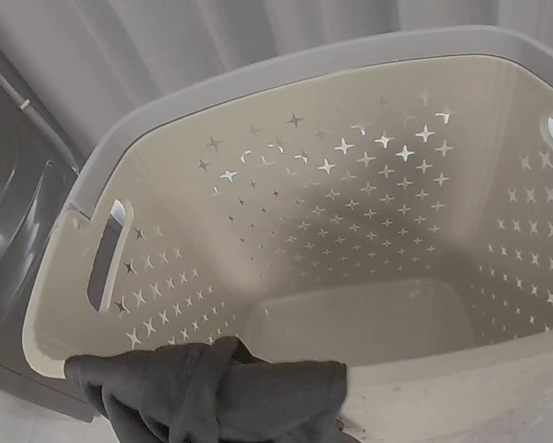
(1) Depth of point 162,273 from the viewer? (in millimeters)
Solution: Approx. 322 millimeters
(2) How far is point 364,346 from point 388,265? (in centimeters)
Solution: Approx. 11.8 centimeters
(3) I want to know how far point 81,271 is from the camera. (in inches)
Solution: Approx. 8.5 inches
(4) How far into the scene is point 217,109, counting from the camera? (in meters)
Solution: Approx. 0.304 meters
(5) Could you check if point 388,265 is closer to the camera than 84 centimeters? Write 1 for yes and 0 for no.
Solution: 1
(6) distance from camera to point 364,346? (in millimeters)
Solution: Approx. 452 millimeters
